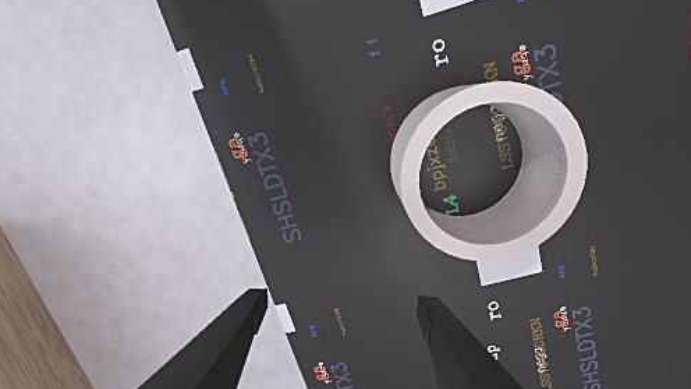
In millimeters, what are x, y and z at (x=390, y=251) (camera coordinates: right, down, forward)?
(32, 40, 243)

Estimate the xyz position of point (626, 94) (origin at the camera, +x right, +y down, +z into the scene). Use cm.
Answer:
(17.3, -6.2, 21.2)

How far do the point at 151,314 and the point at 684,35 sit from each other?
1372mm

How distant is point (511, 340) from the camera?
0.856 ft

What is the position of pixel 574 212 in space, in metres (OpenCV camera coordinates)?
(0.155, 0.012, 0.233)

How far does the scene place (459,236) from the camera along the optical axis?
195mm

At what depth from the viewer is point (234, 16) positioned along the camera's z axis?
203mm

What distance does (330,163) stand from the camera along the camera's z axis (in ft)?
0.743

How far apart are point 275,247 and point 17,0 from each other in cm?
119.5

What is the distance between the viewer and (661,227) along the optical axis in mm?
235

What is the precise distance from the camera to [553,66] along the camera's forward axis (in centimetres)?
20.8

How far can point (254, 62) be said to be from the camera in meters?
0.210

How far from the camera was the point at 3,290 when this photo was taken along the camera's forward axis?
103.4 cm

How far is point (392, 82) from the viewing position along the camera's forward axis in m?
0.212
